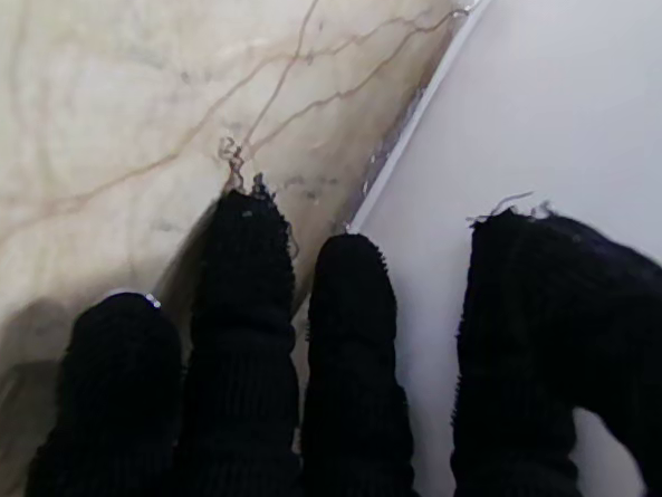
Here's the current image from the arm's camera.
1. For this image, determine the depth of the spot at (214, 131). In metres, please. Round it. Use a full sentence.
The spot at (214, 131) lies at roughly 0.12 m from the camera.
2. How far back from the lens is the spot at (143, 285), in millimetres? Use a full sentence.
The spot at (143, 285) is at a depth of 112 mm.
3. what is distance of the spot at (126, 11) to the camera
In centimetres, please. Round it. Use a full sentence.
Measured from the camera, the spot at (126, 11) is 9 cm away.
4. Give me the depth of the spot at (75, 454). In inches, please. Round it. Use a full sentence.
Along the camera's viewing axis, the spot at (75, 454) is 4 in out.
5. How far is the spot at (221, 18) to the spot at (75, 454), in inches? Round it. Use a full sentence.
Between the spot at (221, 18) and the spot at (75, 454), the distance is 3 in.
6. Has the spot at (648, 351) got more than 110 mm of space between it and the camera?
No.
